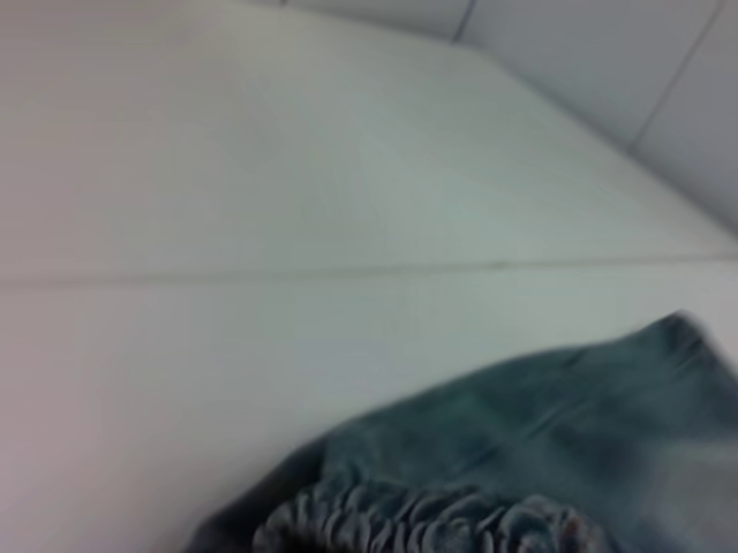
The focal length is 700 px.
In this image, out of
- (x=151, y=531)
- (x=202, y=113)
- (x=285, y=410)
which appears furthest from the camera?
(x=202, y=113)

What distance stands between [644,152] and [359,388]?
2.608 ft

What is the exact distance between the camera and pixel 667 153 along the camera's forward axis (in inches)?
39.27

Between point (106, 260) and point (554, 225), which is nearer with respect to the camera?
point (106, 260)

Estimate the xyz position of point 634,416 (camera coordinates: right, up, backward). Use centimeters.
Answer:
(17.1, -8.5, -44.2)

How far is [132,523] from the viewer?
0.275 m

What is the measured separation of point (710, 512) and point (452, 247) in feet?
0.865

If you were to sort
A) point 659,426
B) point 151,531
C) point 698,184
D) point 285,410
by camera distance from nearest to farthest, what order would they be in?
point 151,531, point 285,410, point 659,426, point 698,184

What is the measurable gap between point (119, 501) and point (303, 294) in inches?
7.33

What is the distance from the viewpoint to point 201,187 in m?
0.497

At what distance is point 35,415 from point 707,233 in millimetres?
792

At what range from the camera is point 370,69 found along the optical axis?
0.889m

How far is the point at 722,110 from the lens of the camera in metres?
0.937

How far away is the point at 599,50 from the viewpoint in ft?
3.472

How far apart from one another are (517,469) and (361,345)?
0.369 feet

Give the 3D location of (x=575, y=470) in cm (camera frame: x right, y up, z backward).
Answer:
(11.6, -10.3, -38.2)

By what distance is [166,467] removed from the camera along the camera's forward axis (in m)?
0.300

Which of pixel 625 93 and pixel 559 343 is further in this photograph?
pixel 625 93

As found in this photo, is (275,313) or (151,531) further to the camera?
(275,313)

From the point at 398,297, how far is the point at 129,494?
237 millimetres

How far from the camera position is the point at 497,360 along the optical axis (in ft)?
1.510

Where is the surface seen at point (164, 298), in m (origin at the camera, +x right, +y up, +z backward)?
(-0.107, -0.010, -0.385)

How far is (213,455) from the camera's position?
314 millimetres
